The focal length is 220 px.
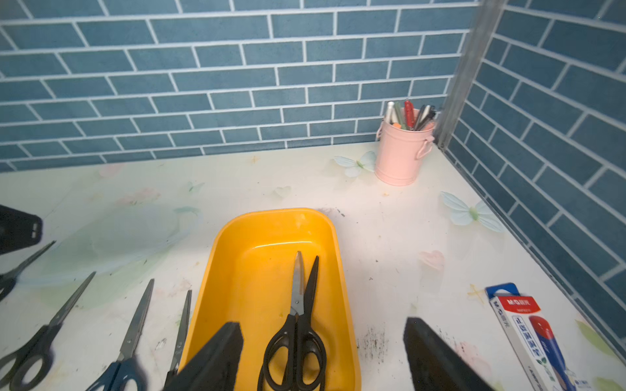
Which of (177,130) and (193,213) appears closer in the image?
(193,213)

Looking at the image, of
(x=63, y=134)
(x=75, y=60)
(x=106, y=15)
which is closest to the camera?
(x=106, y=15)

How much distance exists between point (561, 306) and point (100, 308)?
0.638 m

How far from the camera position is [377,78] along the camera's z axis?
526mm

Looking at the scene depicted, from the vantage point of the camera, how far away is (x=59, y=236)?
0.400m

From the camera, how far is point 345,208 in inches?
16.91

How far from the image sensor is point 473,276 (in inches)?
12.81

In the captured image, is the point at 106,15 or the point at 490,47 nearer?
the point at 106,15

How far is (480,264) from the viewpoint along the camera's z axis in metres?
0.339

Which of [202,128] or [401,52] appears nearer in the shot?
[401,52]

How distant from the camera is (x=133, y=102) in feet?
1.697

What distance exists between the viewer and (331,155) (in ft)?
1.809

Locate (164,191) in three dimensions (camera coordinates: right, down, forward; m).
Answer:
(-0.317, -0.007, 0.476)

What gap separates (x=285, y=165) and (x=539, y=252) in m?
0.517

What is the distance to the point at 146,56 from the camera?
46.3 cm

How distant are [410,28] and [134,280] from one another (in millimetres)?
666

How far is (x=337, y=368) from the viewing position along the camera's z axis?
0.249 meters

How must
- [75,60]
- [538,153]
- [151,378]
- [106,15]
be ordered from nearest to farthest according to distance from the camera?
[151,378] < [538,153] < [106,15] < [75,60]

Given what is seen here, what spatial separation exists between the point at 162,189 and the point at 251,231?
26.9 centimetres

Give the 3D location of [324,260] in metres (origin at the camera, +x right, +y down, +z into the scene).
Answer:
(0.020, 0.096, 0.345)

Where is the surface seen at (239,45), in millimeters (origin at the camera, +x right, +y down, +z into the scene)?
(-149, -285, 460)

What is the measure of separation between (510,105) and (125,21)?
74.6 cm

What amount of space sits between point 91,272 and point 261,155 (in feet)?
1.214
